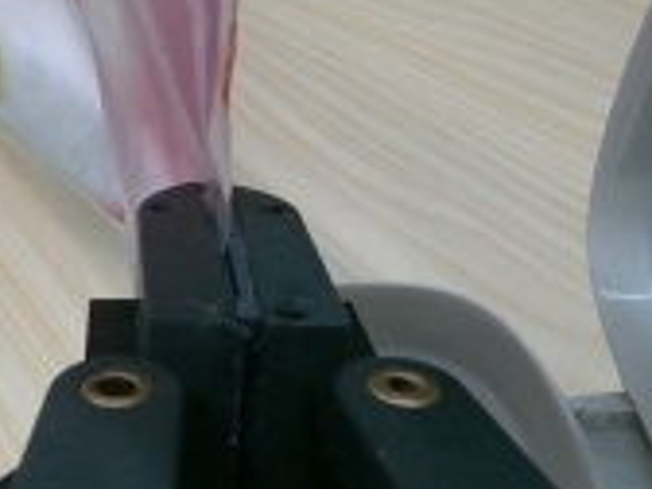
the surface at (487, 130) depth (from camera):
339 mm
the surface at (9, 421) depth (from camera):
248 mm
the surface at (479, 347) depth (from camera):
145 mm
the surface at (36, 269) depth (from camera):
290 mm
the surface at (246, 440) depth (from camera):
84 mm
the surface at (630, 141) depth (from camera):
132 mm
the surface at (60, 285) camera distance:
285 mm
Euclidean distance the surface at (479, 347) to the surface at (246, 440):
69 mm
